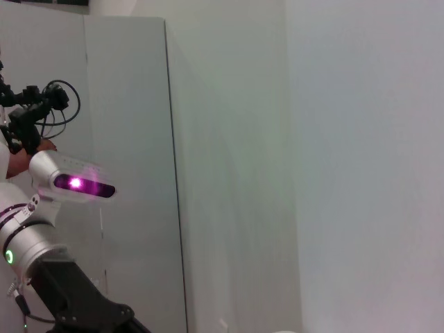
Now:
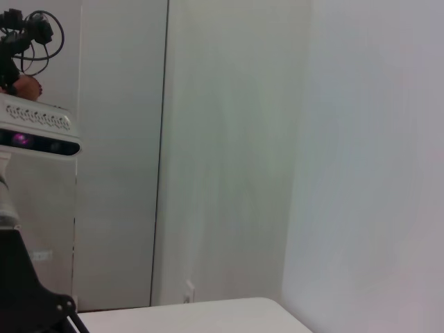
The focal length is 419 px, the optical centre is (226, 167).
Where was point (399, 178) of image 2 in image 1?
[386, 204]
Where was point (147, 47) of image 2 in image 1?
[154, 98]
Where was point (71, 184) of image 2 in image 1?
[98, 236]
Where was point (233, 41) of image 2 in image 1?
[230, 86]
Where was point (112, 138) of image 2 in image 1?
[131, 187]
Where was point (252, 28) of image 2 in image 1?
[246, 72]
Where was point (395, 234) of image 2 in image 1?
[390, 255]
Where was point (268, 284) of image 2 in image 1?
[293, 311]
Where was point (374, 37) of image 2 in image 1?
[345, 80]
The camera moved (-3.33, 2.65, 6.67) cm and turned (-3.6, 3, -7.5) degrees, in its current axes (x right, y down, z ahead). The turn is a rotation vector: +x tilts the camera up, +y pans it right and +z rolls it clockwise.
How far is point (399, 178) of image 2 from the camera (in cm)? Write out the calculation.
Match in image 1: (386, 204)
Lens distortion: small
Without the rotation = (386, 204) rotated by (3.6, -3, 7.5) degrees = (356, 196)
Disparity in x = 356 - 399 = -43 px
Pixels from centre = 356 - 226 = 130 px
Depth = (focal length × move right - pixels from centre × move ahead) / disparity = (419 × (-3.33) - 130 × 6.67) / (-43) = (-1395.27 - 867.1) / (-43) = -2262.37 / (-43) = 52.6 cm
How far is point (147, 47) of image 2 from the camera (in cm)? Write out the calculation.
Match in image 1: (154, 98)
Lens distortion: small
Without the rotation = (154, 98) rotated by (3.6, -3, 7.5) degrees = (142, 59)
Disparity in y = 59 - 47 = 12 px
Pixels from centre = 59 - 167 = -108 px
Depth = (focal length × move down - pixels from centre × move ahead) / disparity = (419 × 2.65 - (-108) × 6.67) / 12 = (1110.35 - (-720.36)) / 12 = 1830.71 / 12 = 152.6 cm
